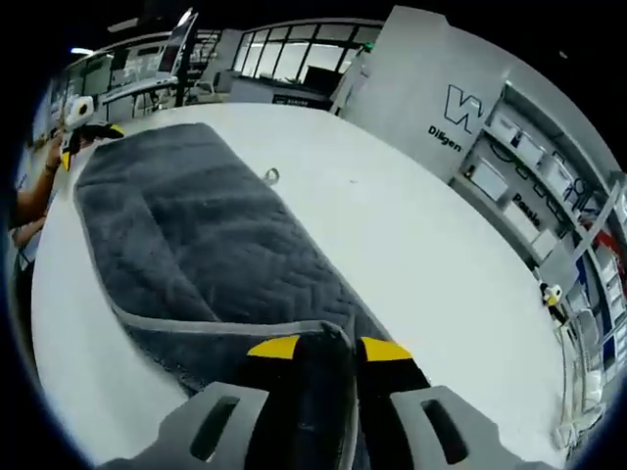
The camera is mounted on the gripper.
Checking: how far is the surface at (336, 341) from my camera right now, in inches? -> The depth is 6.0 inches.
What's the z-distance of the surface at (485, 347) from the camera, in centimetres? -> Estimated at 21.1 centimetres.
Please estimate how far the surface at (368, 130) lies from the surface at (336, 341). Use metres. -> Somewhere around 2.816 metres.
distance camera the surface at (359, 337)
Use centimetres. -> Roughly 17.2 centimetres.
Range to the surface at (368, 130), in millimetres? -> The surface at (368, 130) sits about 2418 millimetres away.
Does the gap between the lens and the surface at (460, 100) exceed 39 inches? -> Yes
